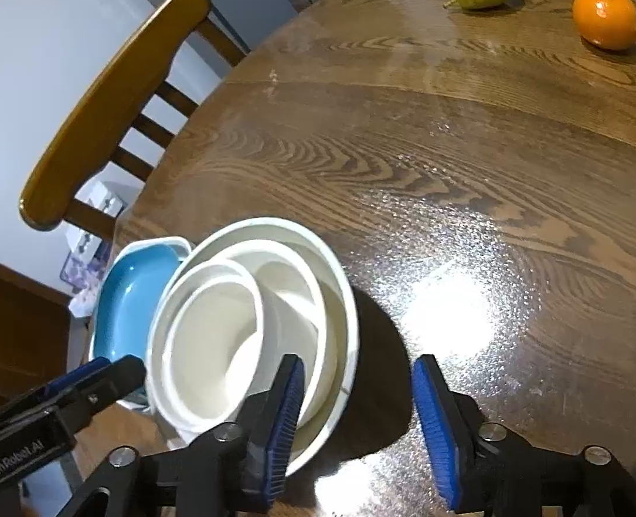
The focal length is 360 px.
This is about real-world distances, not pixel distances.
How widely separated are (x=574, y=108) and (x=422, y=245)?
152mm

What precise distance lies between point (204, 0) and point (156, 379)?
1.880 feet

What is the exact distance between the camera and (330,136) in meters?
0.29

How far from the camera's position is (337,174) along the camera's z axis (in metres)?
0.27

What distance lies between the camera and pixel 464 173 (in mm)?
215

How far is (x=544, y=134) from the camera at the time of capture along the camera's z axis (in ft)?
0.64

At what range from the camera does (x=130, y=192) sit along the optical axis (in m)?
1.67

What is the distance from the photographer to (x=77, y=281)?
5.090 feet

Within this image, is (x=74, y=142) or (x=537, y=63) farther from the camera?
(x=74, y=142)

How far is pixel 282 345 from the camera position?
15.3cm

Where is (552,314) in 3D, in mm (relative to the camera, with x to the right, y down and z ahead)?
(120, 28, 156)

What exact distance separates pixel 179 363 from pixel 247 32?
1.41m

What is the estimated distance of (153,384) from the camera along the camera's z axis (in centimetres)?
17.3

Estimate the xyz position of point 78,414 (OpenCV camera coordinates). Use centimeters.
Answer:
(-11.8, 7.3, 13.6)

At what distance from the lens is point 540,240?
0.17 meters

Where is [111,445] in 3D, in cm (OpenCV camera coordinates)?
(-21.2, 18.1, 28.3)

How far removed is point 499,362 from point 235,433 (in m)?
0.14

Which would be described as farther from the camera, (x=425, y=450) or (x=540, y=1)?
(x=540, y=1)

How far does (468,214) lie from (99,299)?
334 millimetres

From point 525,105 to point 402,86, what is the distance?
0.349 feet

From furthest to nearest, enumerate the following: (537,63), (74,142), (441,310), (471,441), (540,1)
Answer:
(74,142) > (540,1) > (537,63) > (441,310) > (471,441)

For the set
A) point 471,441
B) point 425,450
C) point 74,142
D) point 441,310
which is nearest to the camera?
point 471,441

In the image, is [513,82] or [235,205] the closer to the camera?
[513,82]
